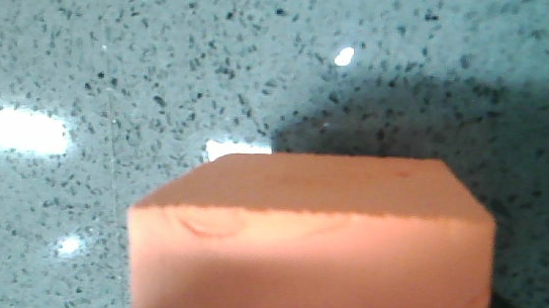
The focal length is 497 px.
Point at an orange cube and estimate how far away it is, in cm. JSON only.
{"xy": [310, 290], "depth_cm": 7.5}
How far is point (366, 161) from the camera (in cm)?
12.4
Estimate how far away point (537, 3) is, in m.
0.120
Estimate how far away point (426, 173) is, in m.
0.112
